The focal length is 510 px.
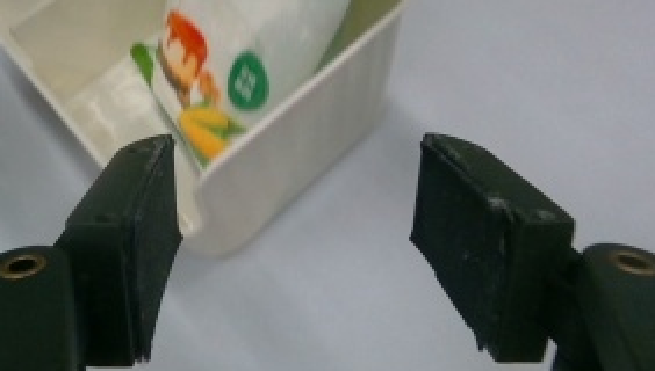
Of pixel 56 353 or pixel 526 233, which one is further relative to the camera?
pixel 526 233

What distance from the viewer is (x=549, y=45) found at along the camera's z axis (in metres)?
0.293

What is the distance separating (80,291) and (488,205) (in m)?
0.062

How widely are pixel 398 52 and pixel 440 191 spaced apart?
8.76 inches

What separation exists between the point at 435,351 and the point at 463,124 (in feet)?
0.385

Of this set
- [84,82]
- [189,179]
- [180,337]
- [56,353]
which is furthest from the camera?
[84,82]

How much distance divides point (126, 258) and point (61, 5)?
26.1 cm

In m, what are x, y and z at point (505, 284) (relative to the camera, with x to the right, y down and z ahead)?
(0.026, 0.015, 0.079)

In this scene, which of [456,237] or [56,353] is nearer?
[56,353]

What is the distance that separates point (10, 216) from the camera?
276mm

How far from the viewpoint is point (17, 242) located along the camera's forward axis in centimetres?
26.7

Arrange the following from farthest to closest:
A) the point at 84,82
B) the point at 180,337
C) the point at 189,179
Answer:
the point at 84,82 > the point at 189,179 > the point at 180,337

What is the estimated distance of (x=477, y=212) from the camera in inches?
3.30

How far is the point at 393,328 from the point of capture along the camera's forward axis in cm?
22.8

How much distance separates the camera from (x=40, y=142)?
0.981ft

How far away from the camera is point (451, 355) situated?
0.722 feet

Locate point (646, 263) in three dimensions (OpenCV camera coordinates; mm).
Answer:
(43, 10, 74)

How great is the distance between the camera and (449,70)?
0.292 metres

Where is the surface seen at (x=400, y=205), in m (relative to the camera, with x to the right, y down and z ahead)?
(0.035, 0.009, 0.255)

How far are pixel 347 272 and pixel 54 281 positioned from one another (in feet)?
0.611

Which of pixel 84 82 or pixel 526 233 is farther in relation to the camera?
pixel 84 82

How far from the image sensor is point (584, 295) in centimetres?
7.2

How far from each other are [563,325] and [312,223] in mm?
183
